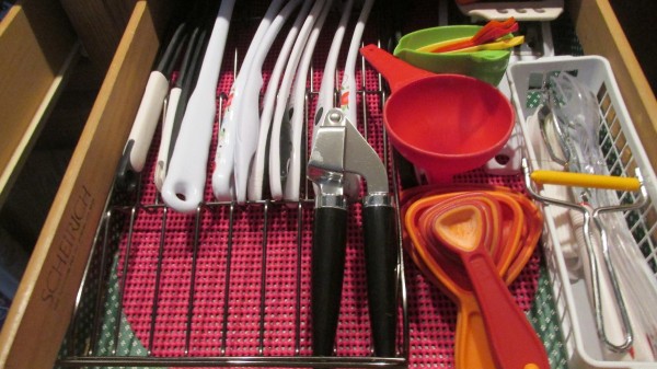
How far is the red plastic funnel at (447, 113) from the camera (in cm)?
51.1
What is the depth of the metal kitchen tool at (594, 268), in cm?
43.4
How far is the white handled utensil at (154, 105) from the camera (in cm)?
54.8
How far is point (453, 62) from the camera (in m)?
0.530
